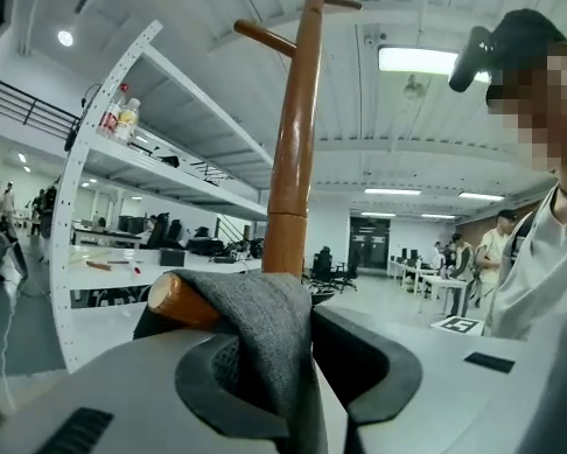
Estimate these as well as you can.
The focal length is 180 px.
Input: What is the depth value of the surface at (356, 243)?
1. 5.56 m
2. 2.61 m
Output: 1
Input: How far away from the viewer does the surface at (286, 162) sit?
1. 0.21 m
2. 0.51 m
3. 0.33 m
4. 0.13 m
Output: 4
Input: I'd like the distance from the camera to the surface at (373, 133).
1. 2.28 m
2. 1.07 m
Output: 1
Input: What distance is the surface at (295, 225) from the camera at?
1. 0.13 m
2. 0.28 m
Output: 1
